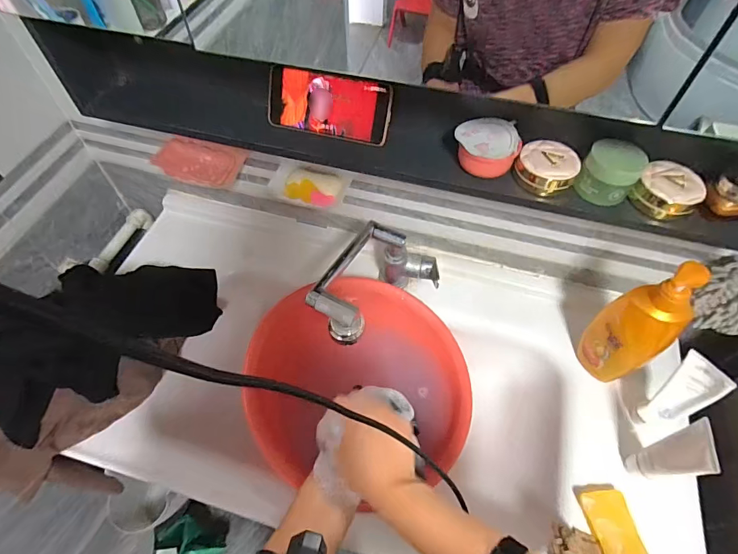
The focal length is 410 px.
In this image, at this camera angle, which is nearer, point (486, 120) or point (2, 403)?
point (486, 120)

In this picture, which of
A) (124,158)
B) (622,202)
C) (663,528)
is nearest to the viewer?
(622,202)

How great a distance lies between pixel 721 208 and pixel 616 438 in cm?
36.1

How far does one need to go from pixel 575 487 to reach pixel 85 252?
1065 millimetres

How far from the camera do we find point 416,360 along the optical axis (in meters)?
0.742

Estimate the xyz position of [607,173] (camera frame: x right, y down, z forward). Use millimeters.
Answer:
(277, -120, 481)

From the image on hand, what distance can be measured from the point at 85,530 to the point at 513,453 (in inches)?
47.86

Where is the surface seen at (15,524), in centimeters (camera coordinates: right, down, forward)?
(-80.2, 56.1, 94.0)

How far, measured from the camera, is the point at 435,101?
1.858 ft

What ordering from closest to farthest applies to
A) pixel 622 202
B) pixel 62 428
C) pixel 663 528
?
pixel 622 202, pixel 663 528, pixel 62 428

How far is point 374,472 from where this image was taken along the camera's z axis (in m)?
0.403

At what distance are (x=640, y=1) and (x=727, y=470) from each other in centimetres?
72.8

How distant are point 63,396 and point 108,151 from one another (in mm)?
541

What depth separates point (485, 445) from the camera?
75.3 cm

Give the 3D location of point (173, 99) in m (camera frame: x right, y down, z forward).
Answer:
(-0.347, -0.316, 0.736)

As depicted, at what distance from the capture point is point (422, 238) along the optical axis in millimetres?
796

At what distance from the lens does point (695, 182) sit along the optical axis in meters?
0.480

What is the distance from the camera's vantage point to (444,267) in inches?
31.50

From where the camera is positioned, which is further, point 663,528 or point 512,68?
point 512,68

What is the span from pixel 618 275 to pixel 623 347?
16.8cm

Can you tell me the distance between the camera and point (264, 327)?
65.7cm

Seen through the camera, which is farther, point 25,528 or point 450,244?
point 25,528

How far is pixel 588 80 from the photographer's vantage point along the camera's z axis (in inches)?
27.66
